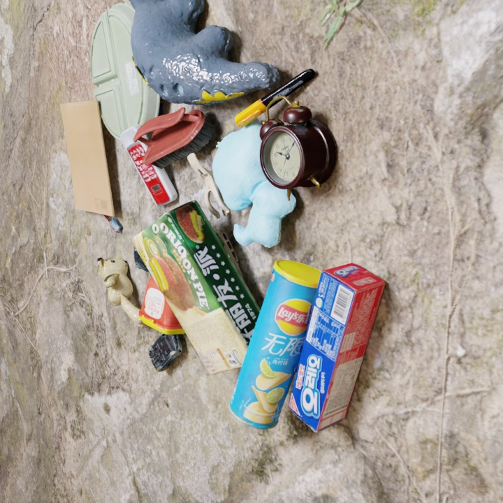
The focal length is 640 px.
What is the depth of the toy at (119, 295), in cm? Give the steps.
Opposite edges: (120, 258), (136, 324)
Physical size across the view ≈ 12.6 cm
Size in the image = sqrt((136 - 120)^2 + (324 - 258)^2) = 68 px
Depth = focal length * physical size / size in the image = 640 * 12.6 / 68 = 118.6 cm
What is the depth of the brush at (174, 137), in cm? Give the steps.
Opposite edges: (142, 162), (214, 128)
Physical size across the view ≈ 11.7 cm
Size in the image = sqrt((214 - 142)^2 + (162 - 128)^2) = 80 px
Depth = focal length * physical size / size in the image = 640 * 11.7 / 80 = 93.6 cm
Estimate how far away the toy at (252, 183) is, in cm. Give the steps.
Opposite edges: (226, 135), (277, 244)
Physical size across the view ≈ 16.0 cm
Size in the image = sqrt((277 - 226)^2 + (244 - 135)^2) = 120 px
Depth = focal length * physical size / size in the image = 640 * 16.0 / 120 = 85.3 cm
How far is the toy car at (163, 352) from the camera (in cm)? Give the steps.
Opposite edges: (164, 334), (164, 370)
Physical size across the view ≈ 6.4 cm
Size in the image = 370 - 334 = 36 px
Depth = focal length * physical size / size in the image = 640 * 6.4 / 36 = 113.8 cm
